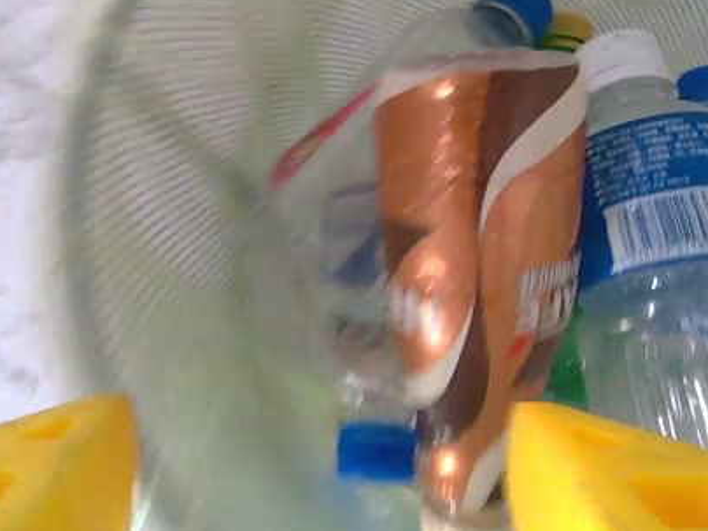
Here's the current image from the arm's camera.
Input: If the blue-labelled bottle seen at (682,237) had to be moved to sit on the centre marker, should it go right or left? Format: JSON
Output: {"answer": "left"}
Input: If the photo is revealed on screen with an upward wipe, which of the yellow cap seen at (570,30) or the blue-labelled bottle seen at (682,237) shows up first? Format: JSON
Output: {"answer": "the blue-labelled bottle"}
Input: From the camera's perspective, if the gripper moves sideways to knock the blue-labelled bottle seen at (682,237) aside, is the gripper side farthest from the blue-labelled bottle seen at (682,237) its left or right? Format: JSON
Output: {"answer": "left"}
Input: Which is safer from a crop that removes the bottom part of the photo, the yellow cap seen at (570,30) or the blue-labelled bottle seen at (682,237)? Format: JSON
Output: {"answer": "the yellow cap"}
